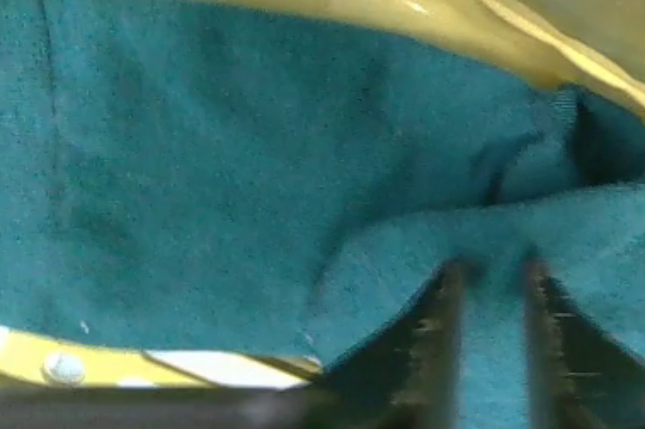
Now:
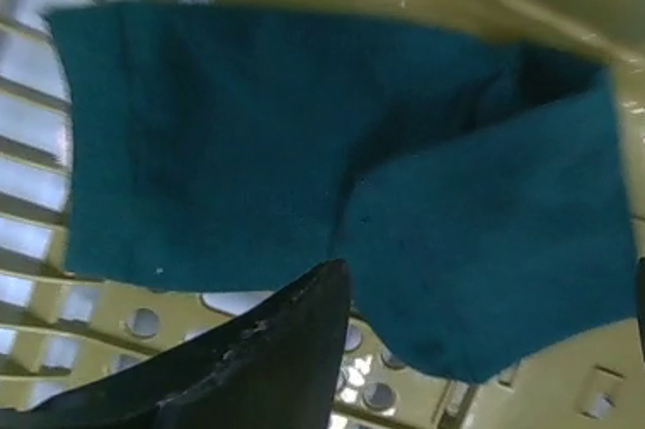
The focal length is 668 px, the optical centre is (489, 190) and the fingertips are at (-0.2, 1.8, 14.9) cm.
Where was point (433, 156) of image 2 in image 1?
[446, 226]
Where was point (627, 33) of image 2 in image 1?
out of view
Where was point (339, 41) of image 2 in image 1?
[341, 65]
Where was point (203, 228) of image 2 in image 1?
[144, 280]
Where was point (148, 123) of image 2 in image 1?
[77, 148]
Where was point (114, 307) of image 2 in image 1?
[29, 350]
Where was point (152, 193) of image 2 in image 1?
[78, 236]
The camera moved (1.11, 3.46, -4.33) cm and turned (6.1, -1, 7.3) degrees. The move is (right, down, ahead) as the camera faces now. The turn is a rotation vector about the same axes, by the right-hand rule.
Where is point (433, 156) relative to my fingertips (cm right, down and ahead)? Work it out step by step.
Match in image 1: (446, 226)
Lens distortion: small
Corrected for the turn = (446, 226) rotated by (-6.1, 1, -7.3) degrees = (467, 302)
Disparity in y = 302 - 156 = 146 px
Pixels from centre = 302 - 190 = 112 px
Depth = (focal length * move down - pixels from centre * move ahead) / disparity = (668 * 3.46 - 112 * (-4.33)) / 146 = (2311.28 - (-484.96)) / 146 = 2796.24 / 146 = 19.2 cm
Right of the camera = (x - centre x) * depth / focal length = (433 - 489) * 19.2 / 668 = -1.6 cm
Down from the camera = (y - centre y) * depth / focal length = (156 - 190) * 19.2 / 668 = -1.0 cm
From the fingertips = (right, down, depth) - fingertips = (-1.6, -1.0, 19.2) - (-0.2, 1.8, 14.9) = (-1.4, -2.8, 4.3) cm
Between the fingers? no
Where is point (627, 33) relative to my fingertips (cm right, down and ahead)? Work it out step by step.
Match in image 1: out of view, so can't triangulate
Estimated depth: about 19.7 cm
Right of the camera = (x - centre x) * depth / focal length = (627 - 489) * 19.7 / 668 = 4.1 cm
Down from the camera = (y - centre y) * depth / focal length = (33 - 190) * 19.7 / 668 = -4.6 cm
From the fingertips = (right, down, depth) - fingertips = (4.1, -4.6, 19.7) - (-0.2, 1.8, 14.9) = (4.3, -6.4, 4.8) cm
Between the fingers? no
